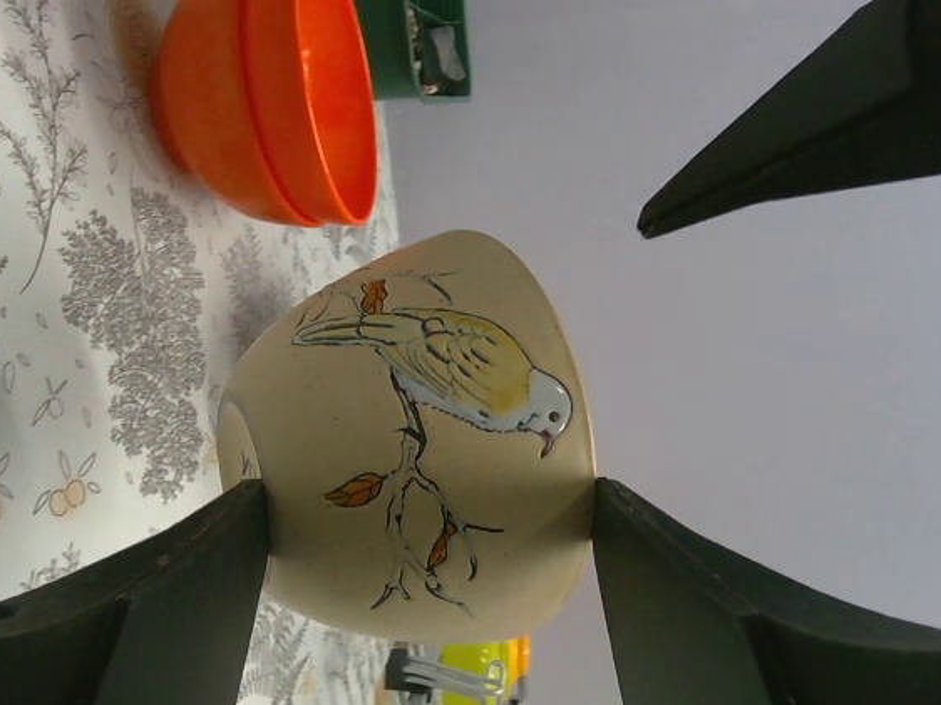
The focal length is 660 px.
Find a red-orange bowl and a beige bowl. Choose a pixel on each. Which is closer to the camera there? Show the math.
Red-orange bowl: at (290, 41), depth: about 22.7 cm
Beige bowl: at (409, 417), depth: about 13.4 cm
Compare the depths: 13.4 < 22.7
Closer to the camera: beige bowl
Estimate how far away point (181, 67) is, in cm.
25.0
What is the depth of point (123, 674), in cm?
7.8
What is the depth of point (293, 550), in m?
0.14
